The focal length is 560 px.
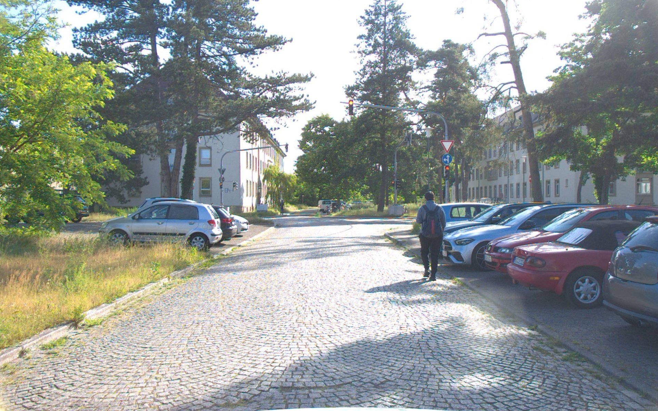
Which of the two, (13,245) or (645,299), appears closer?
(645,299)

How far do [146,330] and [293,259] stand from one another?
810 cm

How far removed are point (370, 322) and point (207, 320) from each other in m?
2.15

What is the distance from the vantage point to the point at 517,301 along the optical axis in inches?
349

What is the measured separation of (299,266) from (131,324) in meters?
6.05

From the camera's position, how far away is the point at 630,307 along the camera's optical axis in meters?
6.41

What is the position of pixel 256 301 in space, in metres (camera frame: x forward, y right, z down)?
(8.51, -1.11, 1.40)

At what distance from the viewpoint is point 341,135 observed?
73.8m

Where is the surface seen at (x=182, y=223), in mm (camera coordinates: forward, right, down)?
(17352, -4561, 523)

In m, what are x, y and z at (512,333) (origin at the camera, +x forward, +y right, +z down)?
(6.78, 2.24, 1.49)

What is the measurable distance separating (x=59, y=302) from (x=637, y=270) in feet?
24.9

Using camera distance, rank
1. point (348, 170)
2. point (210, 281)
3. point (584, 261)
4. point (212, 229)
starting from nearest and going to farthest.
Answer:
point (584, 261)
point (210, 281)
point (212, 229)
point (348, 170)

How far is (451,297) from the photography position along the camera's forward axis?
30.3ft

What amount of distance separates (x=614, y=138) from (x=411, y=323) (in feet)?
45.9

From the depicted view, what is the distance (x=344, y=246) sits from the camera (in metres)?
19.0

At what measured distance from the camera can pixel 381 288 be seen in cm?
994

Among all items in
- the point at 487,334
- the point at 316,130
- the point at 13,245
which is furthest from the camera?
the point at 316,130

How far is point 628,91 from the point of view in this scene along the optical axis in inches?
697

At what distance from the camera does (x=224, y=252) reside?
18022 millimetres

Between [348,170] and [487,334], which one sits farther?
[348,170]

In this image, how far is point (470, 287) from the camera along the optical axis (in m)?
10.7

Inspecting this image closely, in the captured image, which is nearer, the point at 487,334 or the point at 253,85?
the point at 487,334

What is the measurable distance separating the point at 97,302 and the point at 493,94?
31520 millimetres
